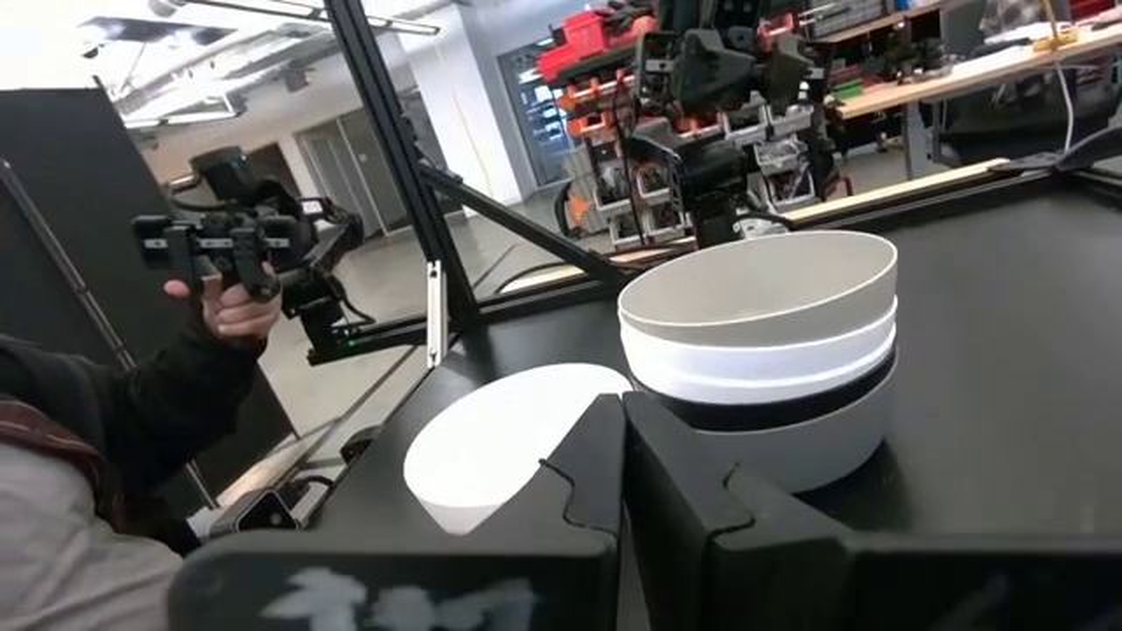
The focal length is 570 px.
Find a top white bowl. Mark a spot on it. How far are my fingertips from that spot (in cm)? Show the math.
Where the fingertips would meet: at (618, 415), depth ≈ 10.9 cm
Top white bowl: at (793, 288), depth ≈ 40.0 cm
Ahead = object depth - fingertip depth = 40.0 - 10.9 = 29.1 cm
Right of the fingertips ≈ 15.3 cm
Down from the fingertips ≈ -4.0 cm
Total distance = √(ahead² + right² + down²) = √(29.1² + 15.3² + (-4.0)²) = 33.1 cm
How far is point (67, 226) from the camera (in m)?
2.08
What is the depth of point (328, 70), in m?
4.73
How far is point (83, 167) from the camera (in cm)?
220.5
